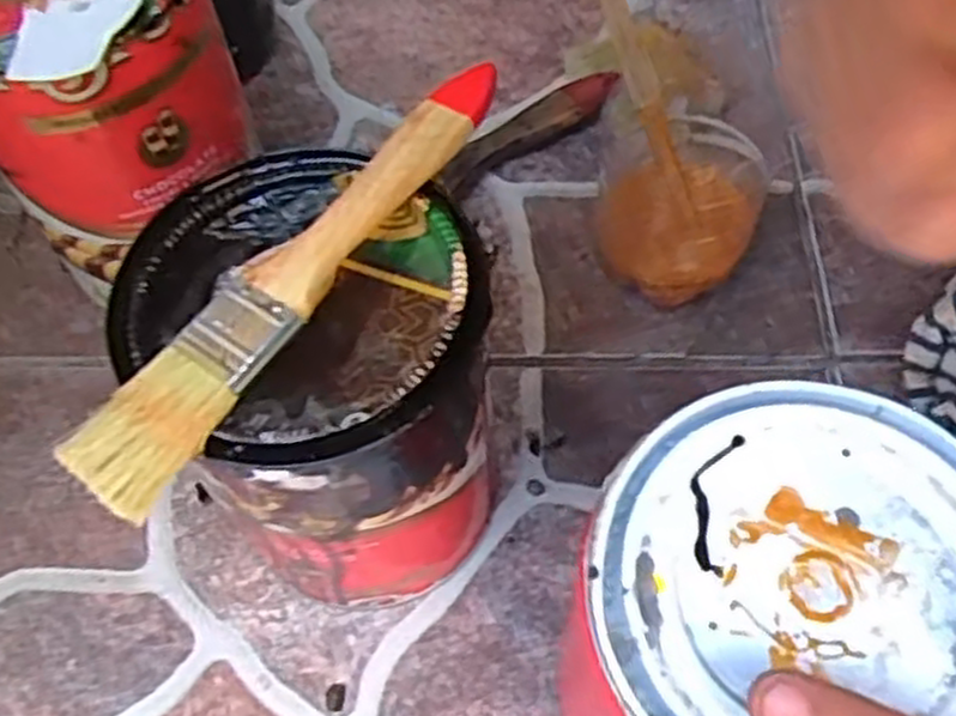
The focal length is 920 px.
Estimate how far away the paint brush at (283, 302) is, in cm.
24.0
